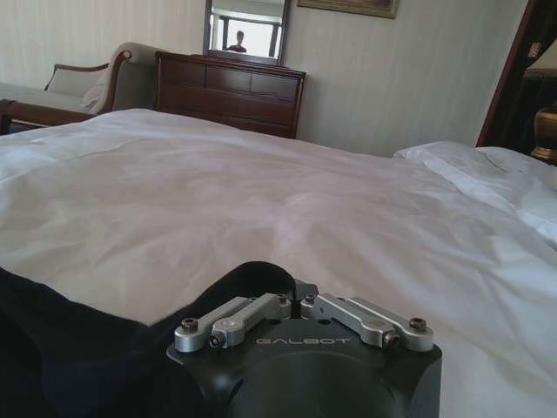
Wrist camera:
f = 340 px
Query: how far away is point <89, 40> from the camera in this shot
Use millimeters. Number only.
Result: 3093
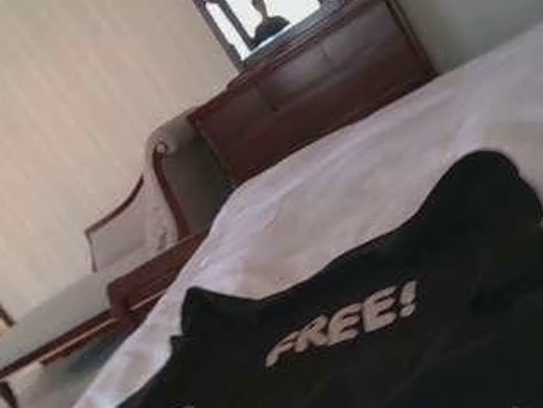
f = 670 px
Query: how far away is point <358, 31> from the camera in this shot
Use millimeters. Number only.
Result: 3151
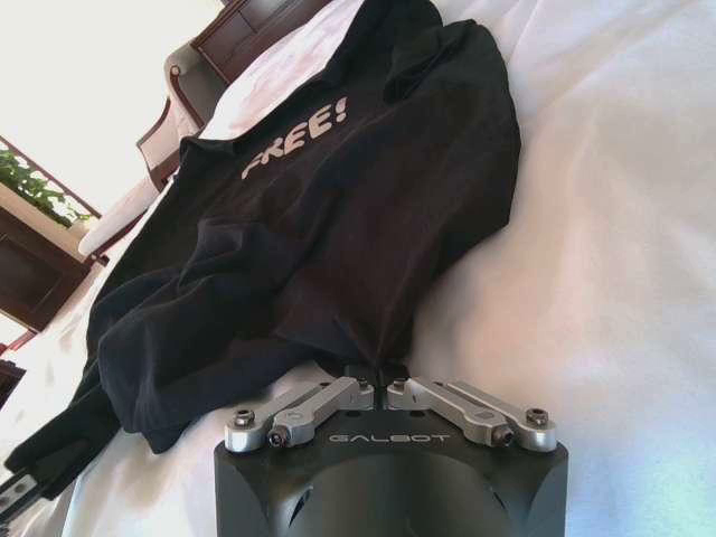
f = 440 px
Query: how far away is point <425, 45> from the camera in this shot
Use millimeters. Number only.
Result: 451
